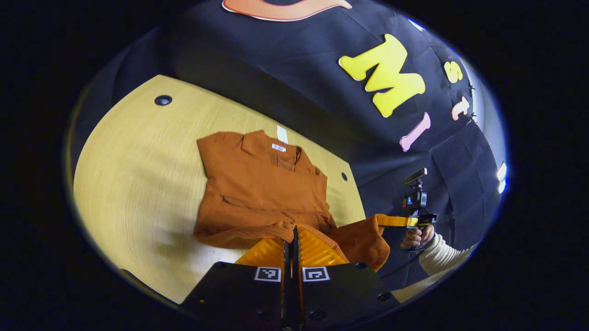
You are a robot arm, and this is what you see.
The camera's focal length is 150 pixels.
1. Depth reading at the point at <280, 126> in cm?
53.6
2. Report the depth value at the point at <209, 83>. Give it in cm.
33.7
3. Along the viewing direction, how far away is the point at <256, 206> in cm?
30.2
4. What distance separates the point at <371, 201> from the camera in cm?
100.9
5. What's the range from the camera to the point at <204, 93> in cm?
35.5
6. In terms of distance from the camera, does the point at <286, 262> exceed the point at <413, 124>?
nope
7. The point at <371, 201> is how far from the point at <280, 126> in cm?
94.2
